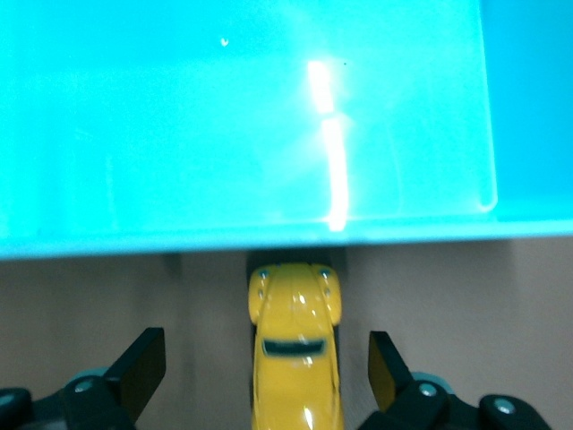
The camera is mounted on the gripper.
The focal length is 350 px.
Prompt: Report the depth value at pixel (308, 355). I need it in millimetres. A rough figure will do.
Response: Roughly 159 millimeters from the viewpoint.

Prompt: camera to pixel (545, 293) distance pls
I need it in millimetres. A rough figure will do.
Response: 186 millimeters, roughly.

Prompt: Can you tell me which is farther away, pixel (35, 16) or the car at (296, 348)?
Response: Pixel (35, 16) is further.

